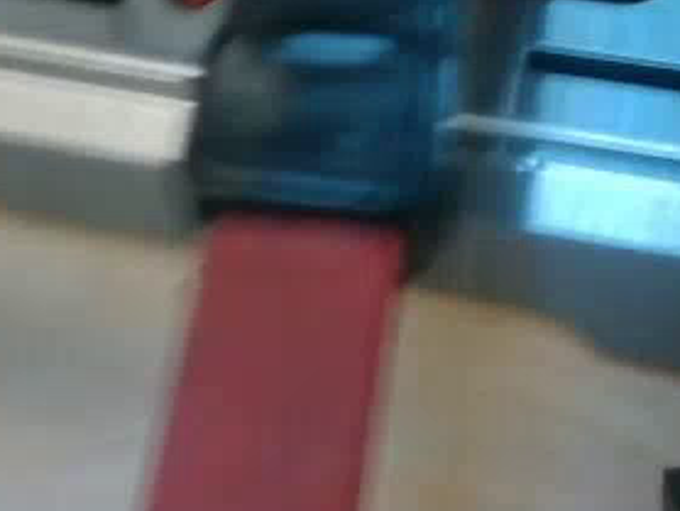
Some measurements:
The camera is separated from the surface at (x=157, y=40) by 266 mm.
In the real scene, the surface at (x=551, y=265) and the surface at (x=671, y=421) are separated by 50 mm, point to point.
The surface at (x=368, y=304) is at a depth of 143 mm.
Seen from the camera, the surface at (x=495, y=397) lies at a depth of 294 mm.
